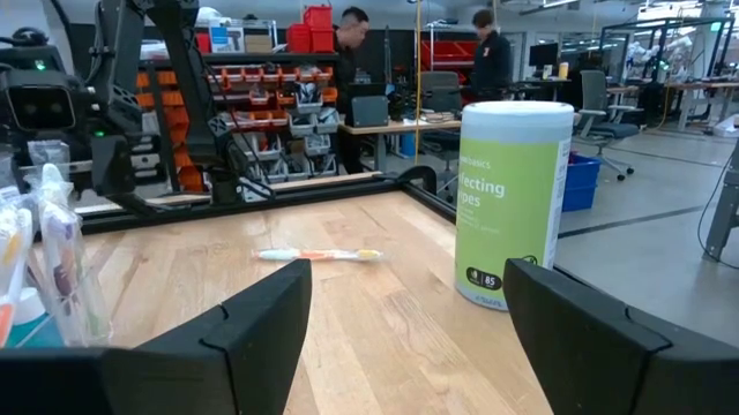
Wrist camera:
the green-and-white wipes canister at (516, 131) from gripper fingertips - 27.3 cm
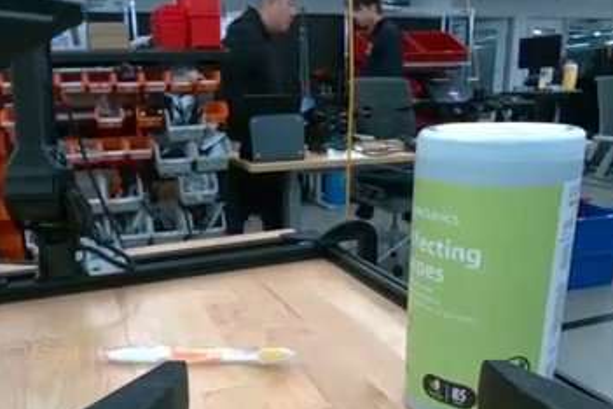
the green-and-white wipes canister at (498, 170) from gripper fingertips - 27.3 cm
